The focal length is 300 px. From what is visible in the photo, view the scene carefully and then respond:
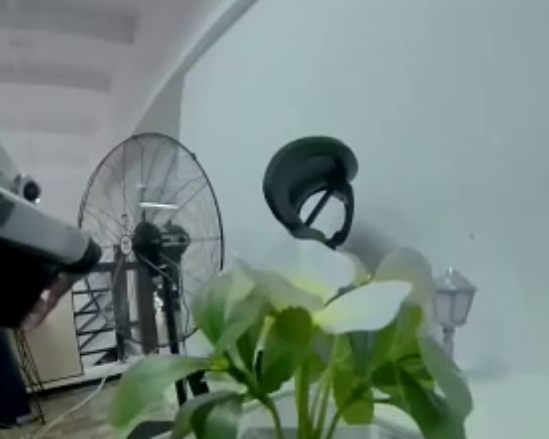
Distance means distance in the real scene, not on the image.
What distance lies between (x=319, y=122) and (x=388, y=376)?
0.884m

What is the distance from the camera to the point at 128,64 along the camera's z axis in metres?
2.999

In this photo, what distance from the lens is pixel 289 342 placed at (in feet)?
0.308

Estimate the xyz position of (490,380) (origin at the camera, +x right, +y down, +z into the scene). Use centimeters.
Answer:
(35.2, 24.5, 35.9)

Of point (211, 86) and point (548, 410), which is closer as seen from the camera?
point (548, 410)

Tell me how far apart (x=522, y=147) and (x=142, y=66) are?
2.874 metres

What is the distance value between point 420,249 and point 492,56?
0.434 meters

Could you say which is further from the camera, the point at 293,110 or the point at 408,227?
the point at 293,110

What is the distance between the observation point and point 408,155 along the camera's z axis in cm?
65.0

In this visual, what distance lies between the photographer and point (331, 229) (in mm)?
721

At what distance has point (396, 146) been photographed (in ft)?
2.223

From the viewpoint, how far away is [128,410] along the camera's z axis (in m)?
0.088

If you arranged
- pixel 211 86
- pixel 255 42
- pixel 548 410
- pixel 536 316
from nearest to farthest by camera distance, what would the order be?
pixel 548 410
pixel 536 316
pixel 255 42
pixel 211 86

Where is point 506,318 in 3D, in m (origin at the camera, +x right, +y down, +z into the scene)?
(0.422, 0.158, 0.426)

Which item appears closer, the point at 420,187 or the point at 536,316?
the point at 536,316

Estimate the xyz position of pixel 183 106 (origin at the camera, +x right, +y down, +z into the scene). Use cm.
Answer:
(-53.9, -68.5, 185.3)

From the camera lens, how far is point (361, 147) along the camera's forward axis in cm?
76.2

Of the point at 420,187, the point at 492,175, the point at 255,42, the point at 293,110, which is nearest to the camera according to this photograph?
the point at 492,175

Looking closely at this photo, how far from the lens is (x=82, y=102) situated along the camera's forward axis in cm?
388.0

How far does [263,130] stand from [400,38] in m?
0.562

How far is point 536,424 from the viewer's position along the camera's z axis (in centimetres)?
21.8

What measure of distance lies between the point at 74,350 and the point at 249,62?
2459mm

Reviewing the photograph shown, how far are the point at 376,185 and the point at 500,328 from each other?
426 millimetres
